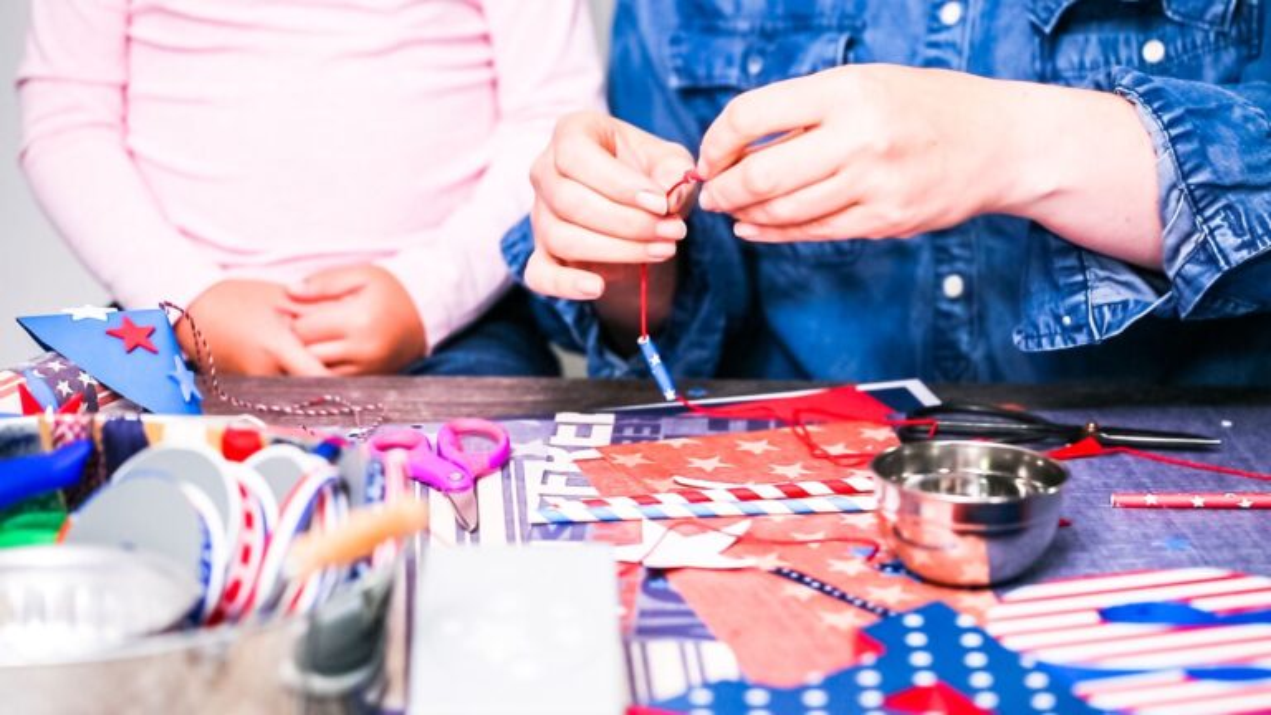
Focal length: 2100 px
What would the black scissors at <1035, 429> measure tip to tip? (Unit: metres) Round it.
The estimate for the length of the black scissors at <1035, 429> is 0.2 metres.
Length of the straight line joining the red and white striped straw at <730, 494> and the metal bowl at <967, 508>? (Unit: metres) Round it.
The straight-line distance between the red and white striped straw at <730, 494> and the metal bowl at <967, 508> is 0.2 metres.
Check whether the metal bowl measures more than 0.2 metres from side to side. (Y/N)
N.
